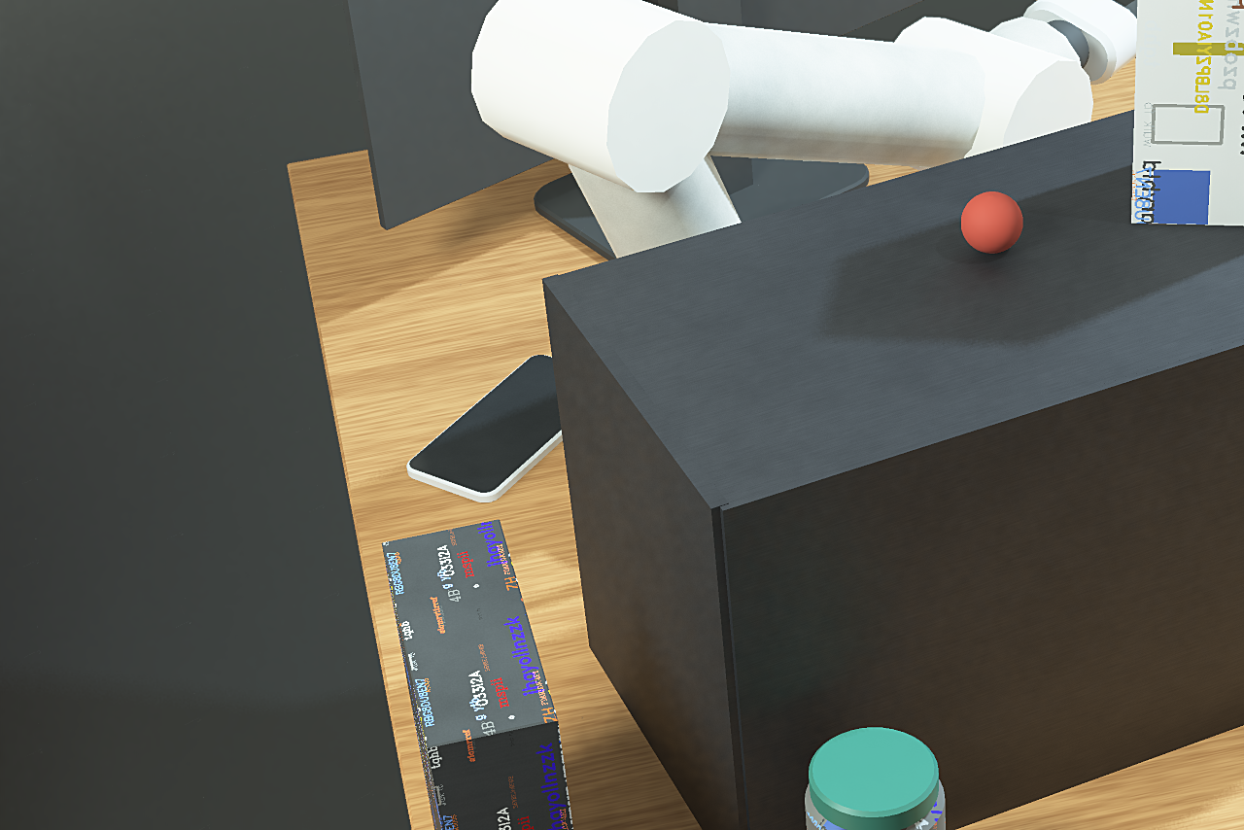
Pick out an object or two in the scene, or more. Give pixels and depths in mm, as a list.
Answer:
- ball (991,223): 1346 mm

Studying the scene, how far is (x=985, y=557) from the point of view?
1.287 m

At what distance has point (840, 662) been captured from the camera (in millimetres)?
1287

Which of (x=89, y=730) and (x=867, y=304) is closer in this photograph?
(x=867, y=304)

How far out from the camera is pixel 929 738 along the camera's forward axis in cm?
134.1

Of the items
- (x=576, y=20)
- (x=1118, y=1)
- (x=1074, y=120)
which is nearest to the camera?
(x=576, y=20)

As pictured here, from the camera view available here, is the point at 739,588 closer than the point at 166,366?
Yes

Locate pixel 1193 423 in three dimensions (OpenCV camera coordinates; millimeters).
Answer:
(289, 4, 1293)

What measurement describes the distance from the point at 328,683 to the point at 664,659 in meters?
1.421

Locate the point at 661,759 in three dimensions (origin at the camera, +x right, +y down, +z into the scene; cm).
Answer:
(2.2, 19.5, 144.7)

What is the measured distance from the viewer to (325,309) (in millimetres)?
1877

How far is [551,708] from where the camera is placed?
1.177 meters

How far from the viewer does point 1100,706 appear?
4.523 ft

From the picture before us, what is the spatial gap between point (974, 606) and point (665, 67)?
0.345 metres

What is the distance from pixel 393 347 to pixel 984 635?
0.640m

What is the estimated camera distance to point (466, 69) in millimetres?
1774

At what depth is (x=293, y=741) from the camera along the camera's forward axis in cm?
267.6

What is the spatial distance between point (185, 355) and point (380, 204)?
157.0 cm
